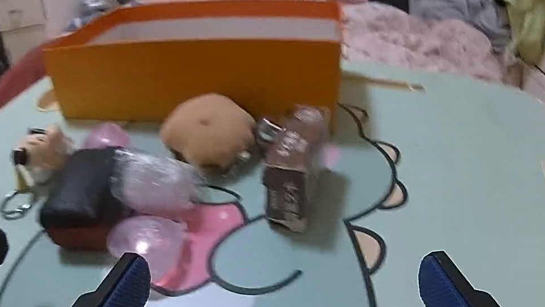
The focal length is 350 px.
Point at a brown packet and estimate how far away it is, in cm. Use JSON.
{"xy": [293, 170], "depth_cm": 14.1}
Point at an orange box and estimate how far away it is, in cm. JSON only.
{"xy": [195, 74], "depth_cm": 21.8}
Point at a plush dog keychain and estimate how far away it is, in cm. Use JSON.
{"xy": [43, 147], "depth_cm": 17.5}
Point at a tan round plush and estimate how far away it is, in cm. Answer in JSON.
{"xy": [209, 127], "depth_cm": 18.9}
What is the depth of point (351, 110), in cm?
26.3
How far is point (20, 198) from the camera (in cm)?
18.1
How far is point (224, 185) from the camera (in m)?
0.192
